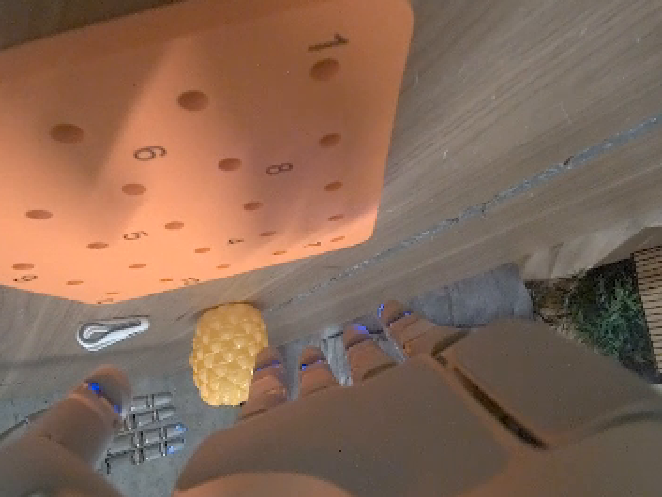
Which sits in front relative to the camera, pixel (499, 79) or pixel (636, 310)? pixel (499, 79)
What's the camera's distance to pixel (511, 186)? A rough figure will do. 31 cm
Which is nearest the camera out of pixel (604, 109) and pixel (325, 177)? pixel (325, 177)
